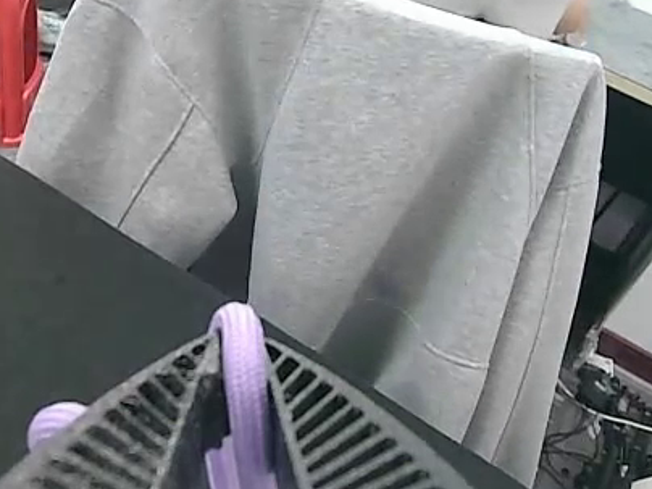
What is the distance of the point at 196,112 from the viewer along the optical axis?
2.291ft

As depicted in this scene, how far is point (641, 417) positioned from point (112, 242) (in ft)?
4.890

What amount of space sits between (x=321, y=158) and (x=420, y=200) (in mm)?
109

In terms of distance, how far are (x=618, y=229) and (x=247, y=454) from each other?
6.458ft

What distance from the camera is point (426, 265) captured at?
2.553 ft

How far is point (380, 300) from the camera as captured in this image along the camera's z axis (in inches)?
31.80

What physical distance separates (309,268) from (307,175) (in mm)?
103

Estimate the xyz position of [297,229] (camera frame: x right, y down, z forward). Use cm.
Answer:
(-2.8, -1.5, 73.2)

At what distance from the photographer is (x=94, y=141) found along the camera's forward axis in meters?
0.729

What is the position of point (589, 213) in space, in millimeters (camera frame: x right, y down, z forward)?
(265, -31, 753)

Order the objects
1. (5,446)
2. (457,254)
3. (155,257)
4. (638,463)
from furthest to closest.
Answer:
(638,463) > (457,254) > (155,257) > (5,446)

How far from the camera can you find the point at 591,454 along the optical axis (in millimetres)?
1683

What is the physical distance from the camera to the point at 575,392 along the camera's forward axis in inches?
70.75

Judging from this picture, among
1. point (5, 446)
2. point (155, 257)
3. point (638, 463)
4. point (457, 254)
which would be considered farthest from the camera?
point (638, 463)

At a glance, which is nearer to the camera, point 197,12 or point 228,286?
point 197,12

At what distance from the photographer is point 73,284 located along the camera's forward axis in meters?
0.569

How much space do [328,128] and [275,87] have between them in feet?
0.206

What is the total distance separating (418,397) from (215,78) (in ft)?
1.359

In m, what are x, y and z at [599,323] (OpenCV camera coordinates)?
(0.722, 0.208, 1.988)

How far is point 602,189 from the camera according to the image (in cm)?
189.9

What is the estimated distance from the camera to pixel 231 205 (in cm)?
75.2

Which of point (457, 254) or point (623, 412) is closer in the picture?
point (457, 254)
